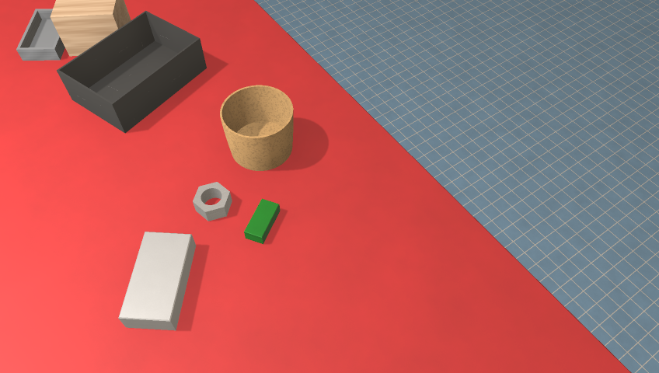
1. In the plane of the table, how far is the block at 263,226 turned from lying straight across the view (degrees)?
70°.
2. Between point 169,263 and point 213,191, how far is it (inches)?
3.6 in.
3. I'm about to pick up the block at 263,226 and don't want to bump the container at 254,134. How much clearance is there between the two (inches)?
1.7 in.
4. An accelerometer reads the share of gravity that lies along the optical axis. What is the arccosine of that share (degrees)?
36°.
